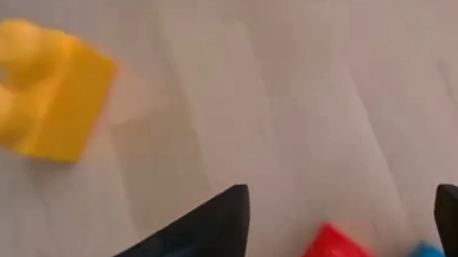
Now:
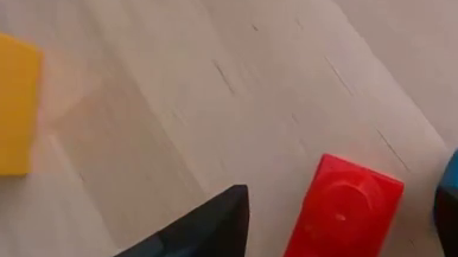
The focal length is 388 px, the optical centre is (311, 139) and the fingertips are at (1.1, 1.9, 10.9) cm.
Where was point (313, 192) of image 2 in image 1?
[309, 252]
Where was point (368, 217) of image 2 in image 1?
out of view
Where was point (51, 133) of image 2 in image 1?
[107, 134]
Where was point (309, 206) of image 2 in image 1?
out of view
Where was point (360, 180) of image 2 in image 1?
[346, 252]
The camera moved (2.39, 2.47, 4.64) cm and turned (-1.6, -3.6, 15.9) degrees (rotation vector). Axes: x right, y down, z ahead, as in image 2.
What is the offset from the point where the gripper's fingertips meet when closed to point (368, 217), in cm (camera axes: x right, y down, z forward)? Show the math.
Match in image 1: out of view, so can't triangulate
Depth ≈ 11.8 cm
Right of the camera = (x - centre x) · depth / focal length = (368 - 311) · 11.8 / 388 = 1.7 cm
Down from the camera = (y - centre y) · depth / focal length = (217 - 139) · 11.8 / 388 = 2.4 cm
From the fingertips = (right, down, depth) - fingertips = (1.7, 2.4, 11.8) - (1.1, 1.9, 10.9) = (0.6, 0.5, 0.9) cm
Between the fingers? maybe
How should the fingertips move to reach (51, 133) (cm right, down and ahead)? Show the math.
Match in image 1: (107, 134)
Lens distortion: small
With the camera's turn undone = (107, 134) rotated by (1.6, 3.6, -15.9) degrees = (142, 175)
Parallax in x = 142 - 51 = 91 px
Pixels from centre = 142 - 311 = -169 px
Depth = (focal length · move right - pixels from centre · move ahead) / parallax = (388 · 2.39 - (-169) · 4.64) / 91 = (927.32 - (-784.16)) / 91 = 1711.48 / 91 = 18.8 cm
Right of the camera = (x - centre x) · depth / focal length = (51 - 311) · 18.8 / 388 = -12.6 cm
Down from the camera = (y - centre y) · depth / focal length = (133 - 139) · 18.8 / 388 = -0.3 cm
From the fingertips = (right, down, depth) - fingertips = (-12.6, -0.3, 18.8) - (1.1, 1.9, 10.9) = (-13.7, -2.2, 7.9) cm
Between the fingers? no
